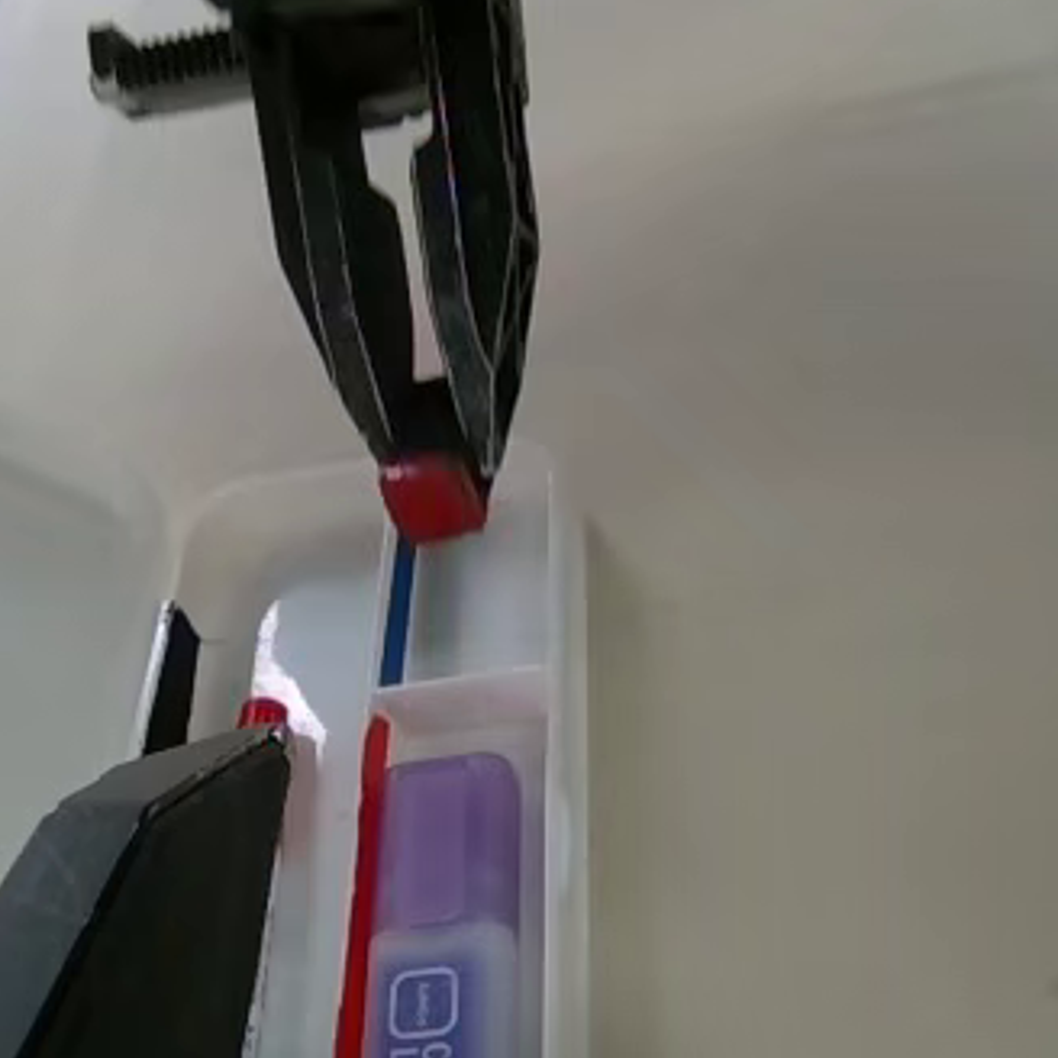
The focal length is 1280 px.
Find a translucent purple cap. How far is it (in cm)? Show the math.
Pixel: (456, 808)
Edges: (382, 843), (517, 843)
Span in the image = 517 − 382 = 135 px
Actual span ≈ 2.6 cm
Depth = focal length × actual span / span in the image = 1280 × 2.6 / 135 = 24.7 cm
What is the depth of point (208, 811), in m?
0.09
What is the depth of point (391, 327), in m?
0.23
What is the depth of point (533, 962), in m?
0.22
